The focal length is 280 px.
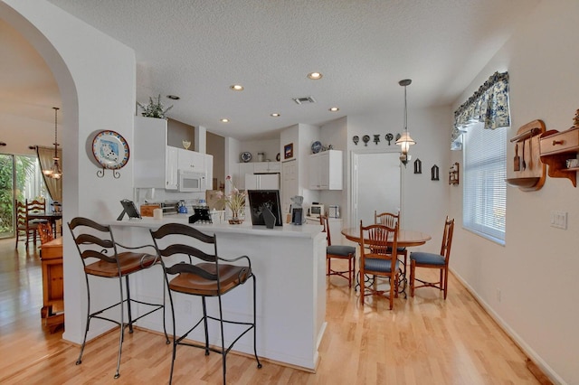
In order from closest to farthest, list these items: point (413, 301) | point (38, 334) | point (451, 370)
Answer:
point (451, 370)
point (38, 334)
point (413, 301)

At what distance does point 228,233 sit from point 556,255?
2.34 meters

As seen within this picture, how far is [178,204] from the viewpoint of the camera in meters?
4.80

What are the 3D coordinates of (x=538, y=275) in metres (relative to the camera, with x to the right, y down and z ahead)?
(1.88, 0.63, 2.11)

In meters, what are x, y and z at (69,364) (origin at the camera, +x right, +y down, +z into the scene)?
(-1.64, 1.28, 2.08)

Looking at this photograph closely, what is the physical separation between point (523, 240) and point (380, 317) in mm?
1452

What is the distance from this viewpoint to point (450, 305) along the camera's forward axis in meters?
3.14

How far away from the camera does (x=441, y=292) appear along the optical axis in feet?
11.6

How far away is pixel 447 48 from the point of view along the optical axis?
274 centimetres

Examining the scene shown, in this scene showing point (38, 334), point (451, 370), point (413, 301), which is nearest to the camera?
point (451, 370)

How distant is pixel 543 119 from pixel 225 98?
360cm

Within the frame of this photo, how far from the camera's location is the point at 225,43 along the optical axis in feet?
8.72

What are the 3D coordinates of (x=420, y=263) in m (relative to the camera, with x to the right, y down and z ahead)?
(1.55, 0.84, 3.32)

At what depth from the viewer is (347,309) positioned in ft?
10.00

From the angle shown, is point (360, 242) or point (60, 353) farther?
point (360, 242)

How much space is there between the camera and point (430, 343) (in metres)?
2.37

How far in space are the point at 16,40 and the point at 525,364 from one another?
5142 millimetres

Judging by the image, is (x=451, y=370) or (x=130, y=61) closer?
(x=451, y=370)

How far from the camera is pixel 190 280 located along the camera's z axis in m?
1.85

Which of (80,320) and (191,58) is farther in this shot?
(191,58)

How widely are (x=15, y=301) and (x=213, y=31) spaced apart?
367 centimetres

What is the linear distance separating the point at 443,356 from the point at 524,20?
2790mm

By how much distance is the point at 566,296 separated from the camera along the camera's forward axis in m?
1.80
